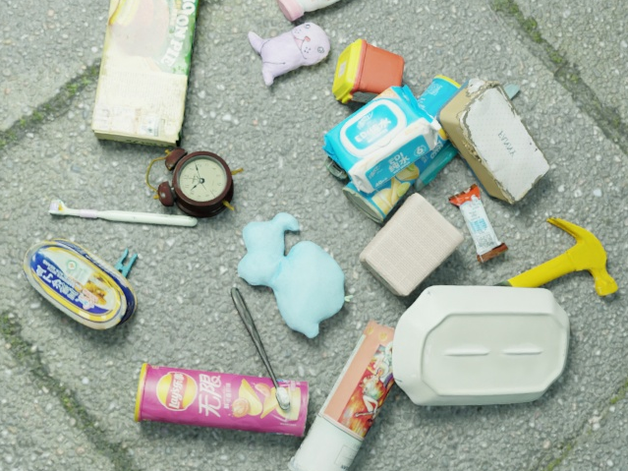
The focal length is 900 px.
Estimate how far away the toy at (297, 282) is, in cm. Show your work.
Edge pixels: (245, 225), (333, 315)
Actual size across the line of sight: about 16.6 cm
Size in pixels = sqrt((333 - 245)^2 + (315 - 225)^2) = 126 px
Depth = focal length * actual size / size in pixels = 900 * 16.6 / 126 = 118.6 cm
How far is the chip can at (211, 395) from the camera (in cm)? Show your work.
Edge pixels: (136, 392), (308, 410)
Actual size across the line of sight: about 21.7 cm
Size in pixels = sqrt((308 - 136)^2 + (410 - 392)^2) = 173 px
Depth = focal length * actual size / size in pixels = 900 * 21.7 / 173 = 112.9 cm
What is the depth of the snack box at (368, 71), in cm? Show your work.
Edge pixels: (334, 71), (403, 71)
Actual size across the line of sight: about 9.4 cm
Size in pixels = 403 - 334 = 69 px
Depth = focal length * actual size / size in pixels = 900 * 9.4 / 69 = 122.6 cm
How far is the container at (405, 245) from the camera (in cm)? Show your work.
Edge pixels: (440, 213), (379, 280)
Actual size across the line of sight: about 12.1 cm
Size in pixels = sqrt((440 - 379)^2 + (280 - 213)^2) = 91 px
Depth = focal length * actual size / size in pixels = 900 * 12.1 / 91 = 119.7 cm
